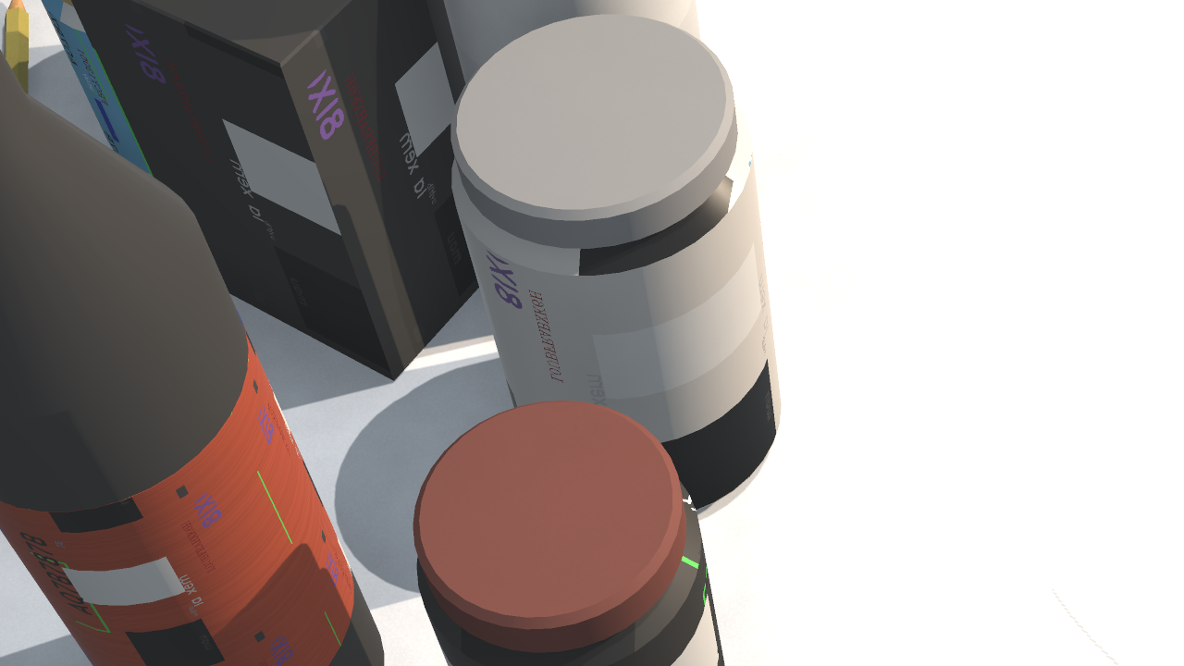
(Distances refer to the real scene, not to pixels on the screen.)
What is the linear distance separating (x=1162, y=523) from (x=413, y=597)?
22.6 cm

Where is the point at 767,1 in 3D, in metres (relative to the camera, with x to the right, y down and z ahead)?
(0.067, -0.126, 0.757)

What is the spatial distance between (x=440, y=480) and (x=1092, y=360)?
0.243 meters

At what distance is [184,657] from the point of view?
51.6 centimetres

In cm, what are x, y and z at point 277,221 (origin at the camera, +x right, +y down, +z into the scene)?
(-9.9, -3.5, 63.1)

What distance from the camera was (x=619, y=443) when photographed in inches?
19.36

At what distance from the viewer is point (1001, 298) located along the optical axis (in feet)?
2.143

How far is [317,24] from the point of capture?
0.562 meters

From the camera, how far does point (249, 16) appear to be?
1.866 feet

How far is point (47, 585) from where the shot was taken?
1.648 feet

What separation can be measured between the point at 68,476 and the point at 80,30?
0.900 ft

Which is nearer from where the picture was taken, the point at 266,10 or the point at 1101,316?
the point at 266,10

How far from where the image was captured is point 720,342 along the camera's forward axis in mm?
560

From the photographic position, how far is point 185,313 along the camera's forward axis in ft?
1.465

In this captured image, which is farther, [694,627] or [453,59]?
[453,59]

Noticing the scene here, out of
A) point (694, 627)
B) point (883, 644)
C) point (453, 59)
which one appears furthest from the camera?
point (453, 59)

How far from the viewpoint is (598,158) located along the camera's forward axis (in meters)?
0.519

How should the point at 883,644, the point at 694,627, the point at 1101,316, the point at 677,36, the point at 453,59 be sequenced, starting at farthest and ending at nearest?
the point at 453,59
the point at 1101,316
the point at 883,644
the point at 677,36
the point at 694,627

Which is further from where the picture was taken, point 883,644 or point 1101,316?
point 1101,316

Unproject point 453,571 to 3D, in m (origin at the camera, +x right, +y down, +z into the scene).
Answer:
(-0.033, 0.057, 0.475)

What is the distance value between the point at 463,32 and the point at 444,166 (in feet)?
0.190

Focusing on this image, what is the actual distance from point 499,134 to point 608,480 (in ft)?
0.338

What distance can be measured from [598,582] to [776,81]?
309 millimetres
